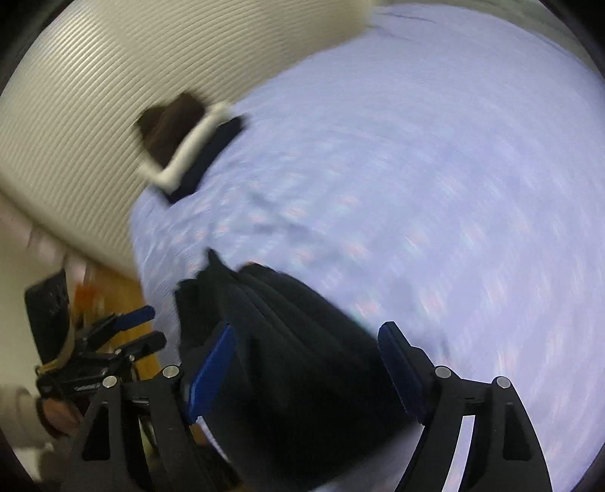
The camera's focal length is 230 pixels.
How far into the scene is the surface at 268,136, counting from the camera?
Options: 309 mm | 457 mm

457 mm

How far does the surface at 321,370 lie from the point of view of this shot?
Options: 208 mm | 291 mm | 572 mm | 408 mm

208 mm

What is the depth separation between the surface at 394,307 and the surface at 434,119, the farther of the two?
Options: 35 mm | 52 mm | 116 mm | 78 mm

78 mm

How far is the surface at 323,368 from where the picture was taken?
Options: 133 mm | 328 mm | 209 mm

209 mm

